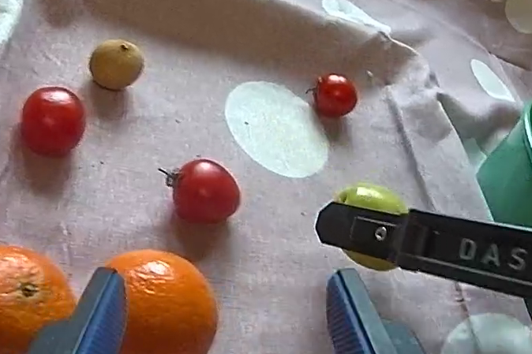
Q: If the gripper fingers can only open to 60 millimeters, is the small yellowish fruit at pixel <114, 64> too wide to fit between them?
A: no
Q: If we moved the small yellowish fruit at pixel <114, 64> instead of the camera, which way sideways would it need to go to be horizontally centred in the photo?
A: right
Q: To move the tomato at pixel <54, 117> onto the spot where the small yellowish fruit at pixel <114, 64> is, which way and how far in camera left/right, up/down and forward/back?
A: right: 17 millimeters, up: 29 millimeters, forward: 36 millimeters
